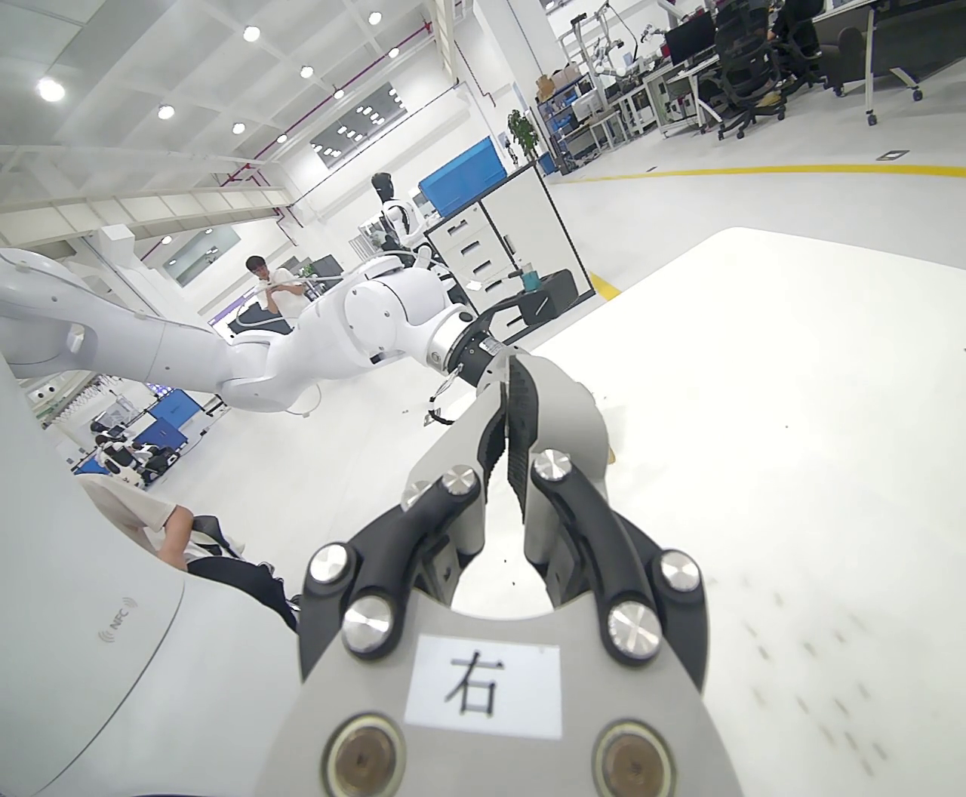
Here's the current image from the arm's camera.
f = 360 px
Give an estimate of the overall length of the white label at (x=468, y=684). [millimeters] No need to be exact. 22
